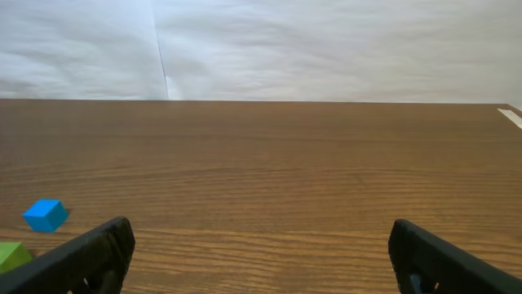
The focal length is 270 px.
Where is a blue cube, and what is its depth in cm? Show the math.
Position in the image: (46, 216)
Endpoints: (35, 203), (57, 227)
Size in the image = sqrt((57 - 35)^2 + (227 - 203)^2) = 33 px
True size ≈ 3.7 cm
Depth = focal length * true size / size in the image = 270 * 3.7 / 33 = 30.3 cm
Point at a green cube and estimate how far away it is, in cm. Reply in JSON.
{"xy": [15, 256], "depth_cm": 25.9}
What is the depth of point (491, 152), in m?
0.460
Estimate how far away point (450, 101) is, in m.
0.625
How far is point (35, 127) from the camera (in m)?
0.526
